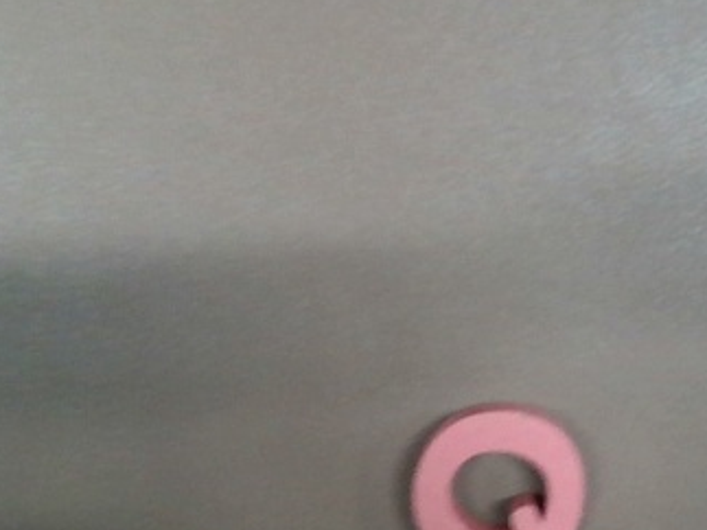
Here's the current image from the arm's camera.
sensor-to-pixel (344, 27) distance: 0.160 m.
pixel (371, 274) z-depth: 0.161 m.
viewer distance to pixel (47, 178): 0.166 m.
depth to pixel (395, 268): 0.161 m.
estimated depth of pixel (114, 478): 0.168 m.
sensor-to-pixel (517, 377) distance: 0.160 m.
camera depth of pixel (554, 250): 0.158 m.
